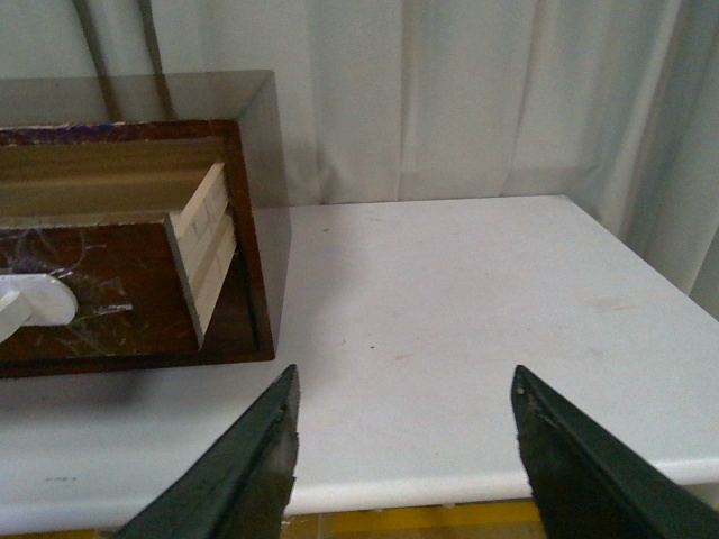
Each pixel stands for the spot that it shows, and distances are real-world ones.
Prompt: How far from the point at [475, 302] is the point at [84, 419]? Say it as you would aloud.
Response: Thirty-eight centimetres

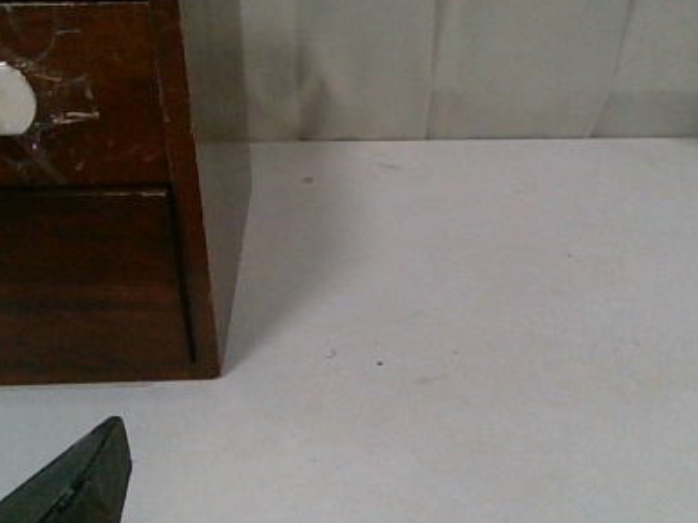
Prompt: How far from the point at [263, 160] is the point at [152, 49]? Say it as you would aloud.
Response: Thirty-seven centimetres

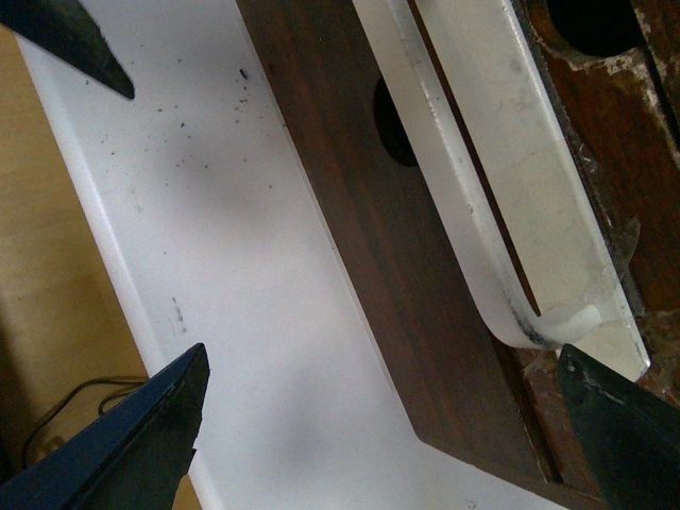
Prompt: How far from the point at [417, 206] is the point at [301, 335]? Say it as you would aloud.
Response: Twelve centimetres

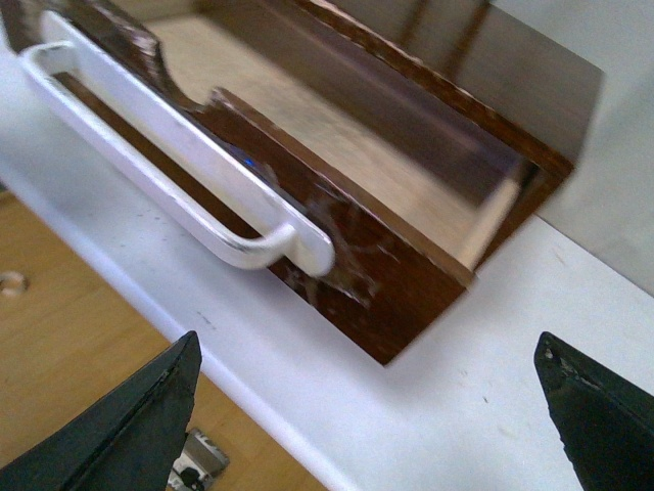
Prompt: How far from the point at [329, 368] is the point at [354, 107]? Say it as you would aloud.
Response: Twenty-two centimetres

